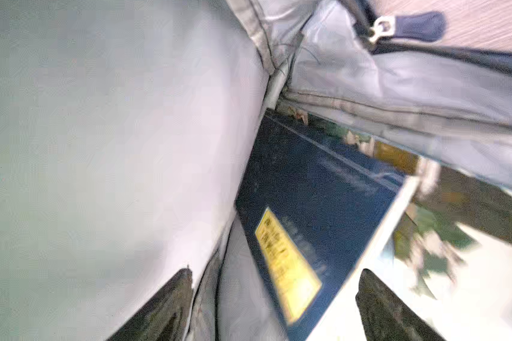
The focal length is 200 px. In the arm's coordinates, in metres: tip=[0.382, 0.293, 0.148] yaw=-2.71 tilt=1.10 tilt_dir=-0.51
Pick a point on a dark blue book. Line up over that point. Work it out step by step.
Dark blue book: at (311, 193)
Going straight down, the gripper lands at: (274, 277)
Offset right in the image ≈ -0.021 m, after correcting for the viewing angle (in raw pixels, the point is right of the landing spot)
Offset up in the image ≈ 0.048 m
Image right, in the arm's axes = (cos(yaw), sin(yaw)) = (cos(-2.71), sin(-2.71)) = (-0.908, -0.418)
Image up, in the arm's axes = (-sin(yaw), cos(yaw)) = (0.418, -0.908)
Move = offset right × image right + offset up × image up = -0.021 × (-0.908, -0.418) + 0.048 × (0.418, -0.908) = (0.039, -0.035) m
Goal = tip + move = (0.382, 0.293) + (0.039, -0.035) = (0.421, 0.258) m
Distance to move = √(0.039² + (-0.035)²) = 0.052 m
Lined up before moving (within 0.02 m)? 0.052 ≥ 0.02, so no
